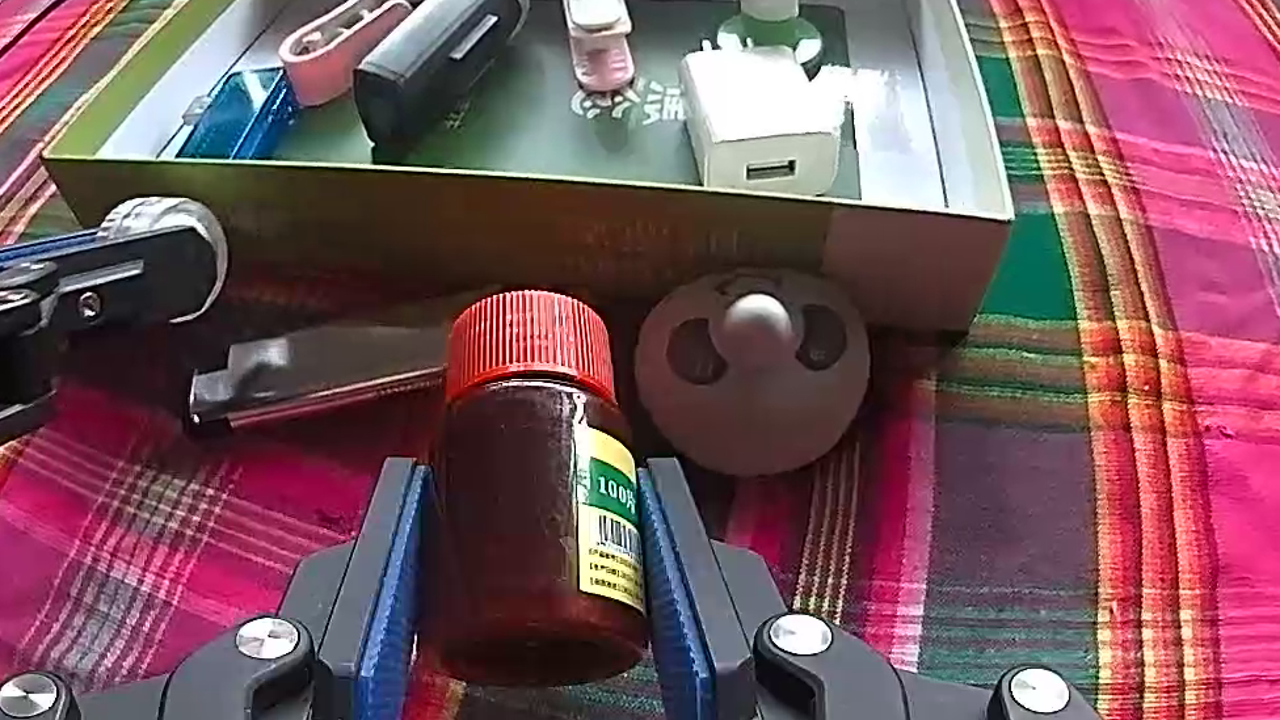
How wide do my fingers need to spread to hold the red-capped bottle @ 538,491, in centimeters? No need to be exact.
3
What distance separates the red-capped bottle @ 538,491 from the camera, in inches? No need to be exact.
4
